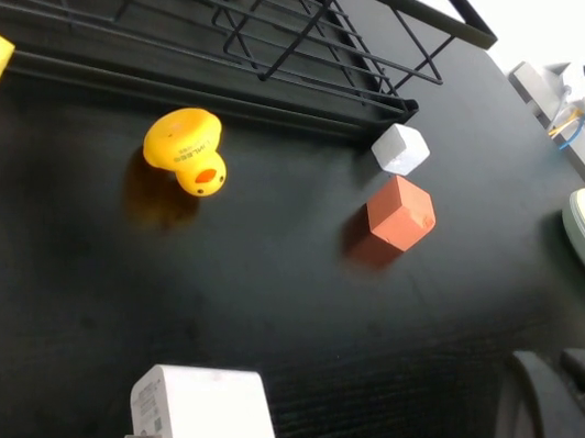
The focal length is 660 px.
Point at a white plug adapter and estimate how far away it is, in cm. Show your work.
Location: (201, 427)
Edge pixels: (132, 425), (273, 425)
Apparent span = 273 - 132 = 141 px
Real span ≈ 5.9 cm
Depth = focal length × real span / apparent span = 660 × 5.9 / 141 = 27.6 cm
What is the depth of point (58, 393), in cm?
27.2
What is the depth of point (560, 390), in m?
0.094
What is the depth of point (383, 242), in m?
0.510
